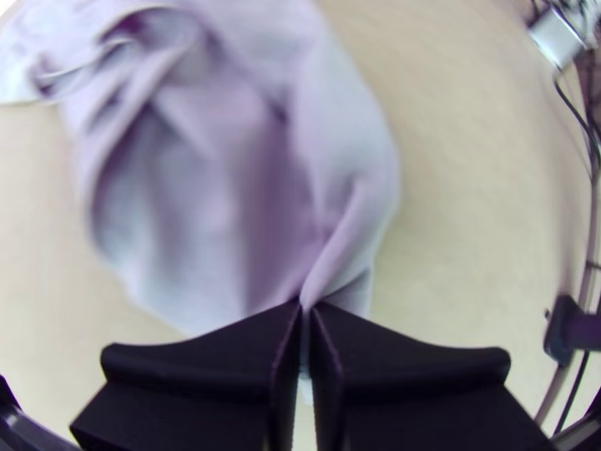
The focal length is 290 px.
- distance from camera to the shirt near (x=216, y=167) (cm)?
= 11.7
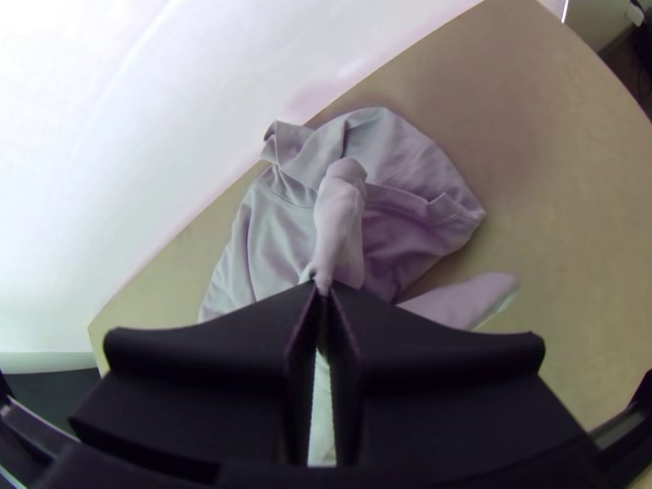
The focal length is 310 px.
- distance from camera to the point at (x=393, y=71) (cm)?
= 31.7
